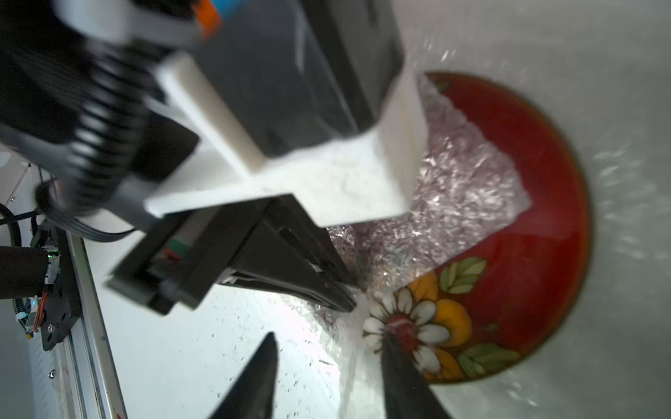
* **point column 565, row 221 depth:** 13.2 centimetres
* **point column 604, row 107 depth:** 13.5 centimetres
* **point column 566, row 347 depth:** 12.4 centimetres
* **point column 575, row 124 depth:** 13.9 centimetres
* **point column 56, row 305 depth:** 30.6 centimetres
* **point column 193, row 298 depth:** 8.5 centimetres
